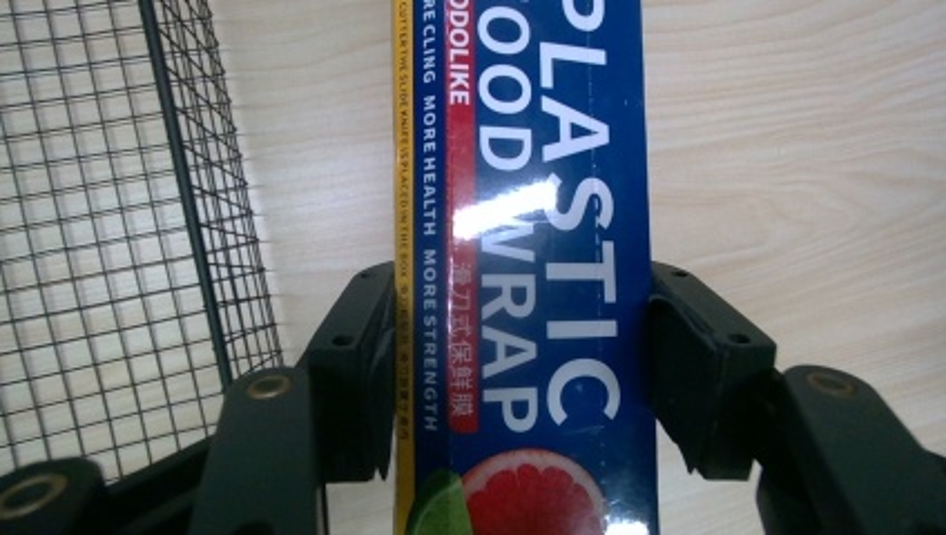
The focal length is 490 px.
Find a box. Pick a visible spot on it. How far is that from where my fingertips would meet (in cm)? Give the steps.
Where the fingertips would meet: at (514, 299), depth ≈ 11.4 cm
Box: at (527, 462), depth ≈ 8.2 cm
Forward = object depth − fingertip depth = 8.2 − 11.4 = -3.2 cm
Right of the fingertips ≈ 0.0 cm
Down from the fingertips ≈ 2.5 cm
Straight-line distance = √(forward² + right² + down²) = √((-3.2)² + 0.0² + 2.5²) = 4.1 cm
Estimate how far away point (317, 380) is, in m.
0.071
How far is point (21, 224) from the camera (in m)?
0.209
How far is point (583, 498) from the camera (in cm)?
8.3
